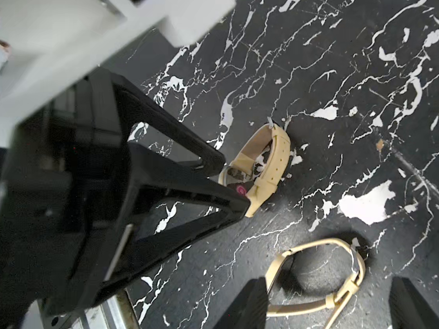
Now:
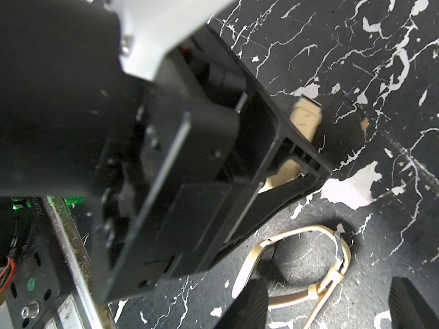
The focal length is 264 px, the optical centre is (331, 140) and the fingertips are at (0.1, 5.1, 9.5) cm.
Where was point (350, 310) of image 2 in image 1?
[364, 320]
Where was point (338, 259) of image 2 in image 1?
[354, 271]
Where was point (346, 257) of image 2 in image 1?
[361, 269]
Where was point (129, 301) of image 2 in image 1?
[153, 304]
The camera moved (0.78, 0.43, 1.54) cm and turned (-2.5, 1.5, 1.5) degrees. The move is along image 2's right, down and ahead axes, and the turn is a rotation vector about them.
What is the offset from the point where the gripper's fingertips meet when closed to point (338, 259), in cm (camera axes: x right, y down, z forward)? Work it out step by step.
Same point in image 1: (354, 271)
Lens distortion: small
Without the rotation = (354, 271) rotated by (2.5, -1.5, -1.5) degrees = (350, 256)
Disparity in x = 350 - 338 = 12 px
Pixels from centre = 350 - 331 = 19 px
Depth = (focal length × move right - pixels from centre × move ahead) / disparity = (264 × 0.78 - 19 × 1.54) / 12 = (205.92 - 29.26) / 12 = 176.66 / 12 = 14.7 cm
Right of the camera ≈ 0.4 cm
Down from the camera ≈ 6.3 cm
From the fingertips = (right, down, depth) - fingertips = (0.4, 6.3, 14.7) - (0.1, 5.1, 9.5) = (0.3, 1.2, 5.2) cm
Between the fingers? no
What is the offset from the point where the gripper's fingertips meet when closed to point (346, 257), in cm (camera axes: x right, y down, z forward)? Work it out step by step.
Same point in image 1: (361, 269)
Lens distortion: small
Without the rotation = (361, 269) rotated by (2.5, -1.5, -1.5) degrees = (357, 254)
Disparity in x = 357 - 346 = 11 px
Pixels from centre = 357 - 331 = 26 px
Depth = (focal length × move right - pixels from centre × move ahead) / disparity = (264 × 0.78 - 26 × 1.54) / 11 = (205.92 - 40.04) / 11 = 165.88 / 11 = 15.1 cm
Right of the camera ≈ 0.9 cm
Down from the camera ≈ 6.2 cm
From the fingertips = (right, down, depth) - fingertips = (0.9, 6.2, 15.1) - (0.1, 5.1, 9.5) = (0.8, 1.1, 5.6) cm
Between the fingers? no
